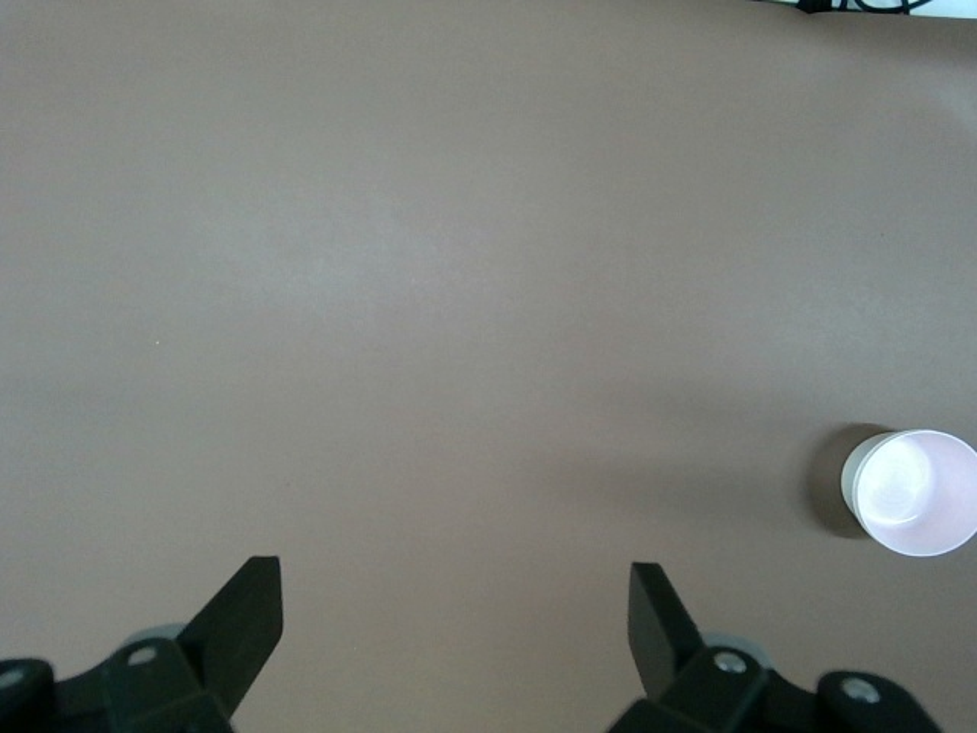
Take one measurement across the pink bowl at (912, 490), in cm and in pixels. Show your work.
Physical span ≈ 11.8 cm
Edge pixels: (908, 431), (908, 555)
Span in pixels = 555 - 431 = 124 px
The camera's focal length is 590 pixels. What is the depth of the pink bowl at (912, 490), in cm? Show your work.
Depth = focal length · physical span / span in pixels = 590 · 11.8 / 124 = 56.1 cm
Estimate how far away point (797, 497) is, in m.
0.604
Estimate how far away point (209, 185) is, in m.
0.622
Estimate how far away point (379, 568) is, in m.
0.641
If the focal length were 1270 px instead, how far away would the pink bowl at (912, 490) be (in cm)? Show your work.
Depth = focal length · physical span / span in pixels = 1270 · 11.8 / 124 = 120.9 cm
